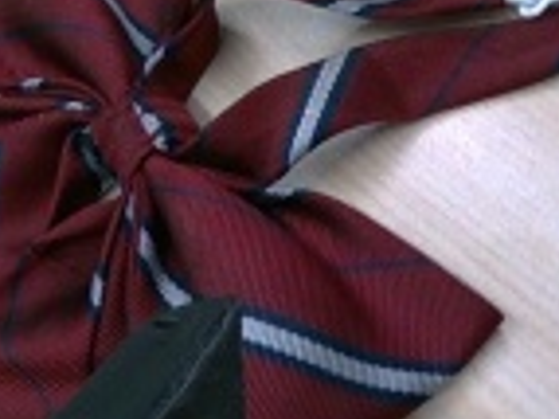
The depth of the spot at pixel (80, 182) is 16 centimetres.
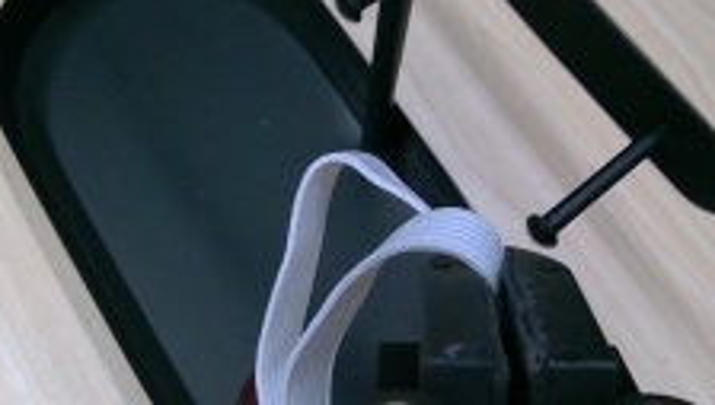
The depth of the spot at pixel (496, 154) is 35 centimetres.
